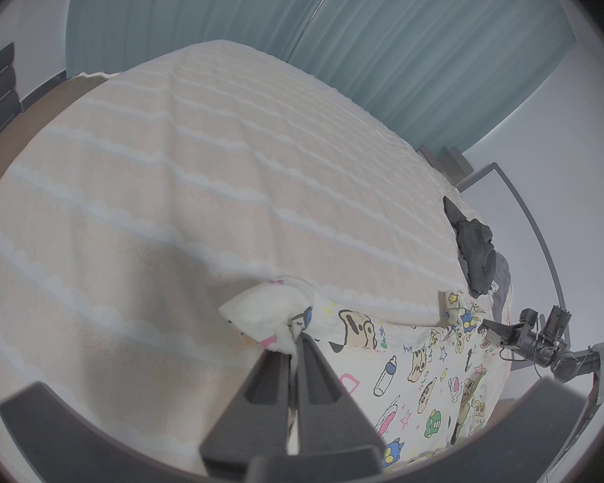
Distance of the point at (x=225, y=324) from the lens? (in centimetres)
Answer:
12.9cm
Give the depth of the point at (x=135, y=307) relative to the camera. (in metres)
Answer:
0.098m
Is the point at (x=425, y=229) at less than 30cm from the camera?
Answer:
no
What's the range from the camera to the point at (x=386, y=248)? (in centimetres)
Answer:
28.9cm
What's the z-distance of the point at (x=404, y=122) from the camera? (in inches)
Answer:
44.5in
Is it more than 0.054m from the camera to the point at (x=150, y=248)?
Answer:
yes
